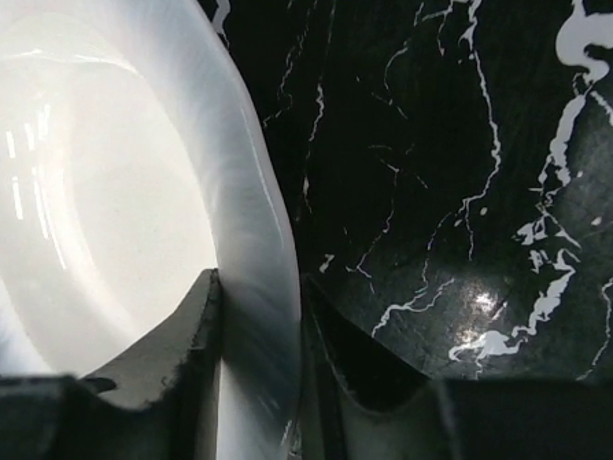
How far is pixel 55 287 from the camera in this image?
8.45 inches

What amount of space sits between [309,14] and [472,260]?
0.10 metres

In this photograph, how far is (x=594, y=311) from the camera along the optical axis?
17.3 centimetres

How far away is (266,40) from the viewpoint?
0.18 metres

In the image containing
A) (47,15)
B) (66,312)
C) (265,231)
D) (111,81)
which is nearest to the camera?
(265,231)

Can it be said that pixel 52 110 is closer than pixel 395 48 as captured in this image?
No

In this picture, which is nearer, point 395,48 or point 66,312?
point 395,48

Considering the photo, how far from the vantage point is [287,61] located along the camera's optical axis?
18.3 cm

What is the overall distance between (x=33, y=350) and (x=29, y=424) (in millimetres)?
207

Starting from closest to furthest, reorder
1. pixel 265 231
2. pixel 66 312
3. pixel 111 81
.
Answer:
pixel 265 231 → pixel 111 81 → pixel 66 312

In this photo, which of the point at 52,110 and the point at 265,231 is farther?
the point at 52,110

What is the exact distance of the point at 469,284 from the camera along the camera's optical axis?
0.603 ft

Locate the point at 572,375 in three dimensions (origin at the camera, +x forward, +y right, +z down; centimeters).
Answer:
(18.1, 8.6, 4.7)

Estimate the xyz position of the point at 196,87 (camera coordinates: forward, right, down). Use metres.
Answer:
(0.122, -0.025, -0.033)

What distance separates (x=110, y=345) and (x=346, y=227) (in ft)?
0.35

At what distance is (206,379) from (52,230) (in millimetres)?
162

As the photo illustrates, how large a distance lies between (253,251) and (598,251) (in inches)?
4.32

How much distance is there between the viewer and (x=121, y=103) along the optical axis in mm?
183

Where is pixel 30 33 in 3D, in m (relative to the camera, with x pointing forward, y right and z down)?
(0.166, -0.090, -0.064)

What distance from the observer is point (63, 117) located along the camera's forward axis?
0.635 feet

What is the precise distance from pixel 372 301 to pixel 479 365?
4.2 cm

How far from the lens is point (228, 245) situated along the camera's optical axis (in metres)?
0.12

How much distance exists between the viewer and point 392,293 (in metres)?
0.19
